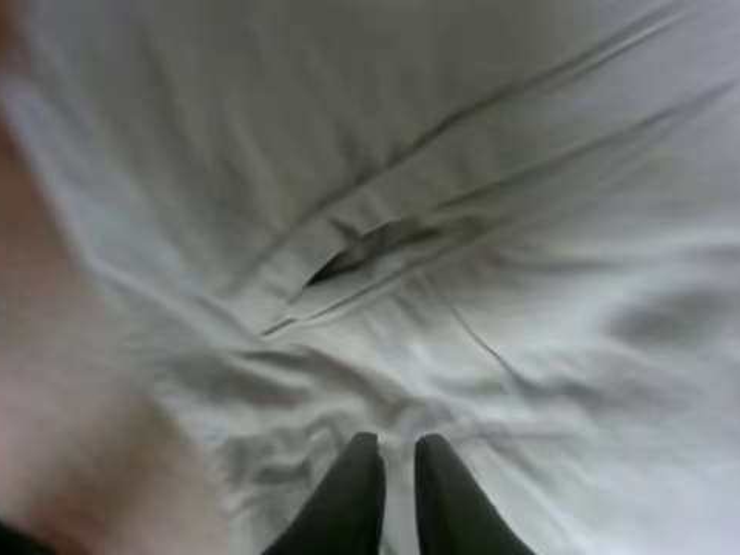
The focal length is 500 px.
less depth (the spot at (668, 76) vs the spot at (62, 205)):
spot at (668, 76)
farther from camera (the spot at (339, 467) vs the spot at (176, 162)):
spot at (176, 162)
nearer item, the spot at (452, 350) vs the spot at (594, 25):
spot at (594, 25)
